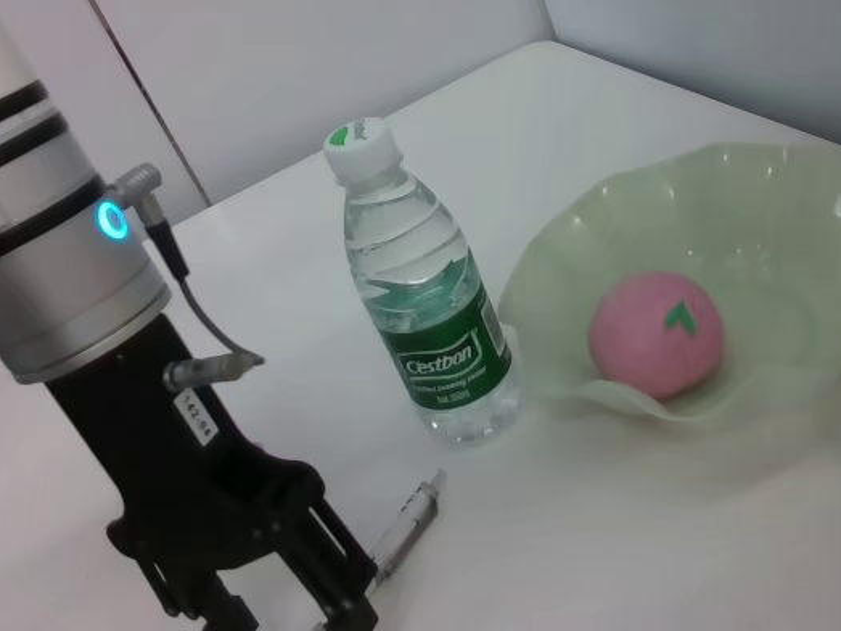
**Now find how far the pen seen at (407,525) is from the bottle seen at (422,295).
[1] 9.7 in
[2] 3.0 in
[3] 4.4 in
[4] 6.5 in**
[3]

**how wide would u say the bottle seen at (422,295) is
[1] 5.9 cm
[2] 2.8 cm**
[1]

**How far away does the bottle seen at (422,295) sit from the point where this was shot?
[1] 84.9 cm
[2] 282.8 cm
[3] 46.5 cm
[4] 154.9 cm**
[3]

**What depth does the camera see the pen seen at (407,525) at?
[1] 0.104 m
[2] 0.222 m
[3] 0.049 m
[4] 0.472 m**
[4]

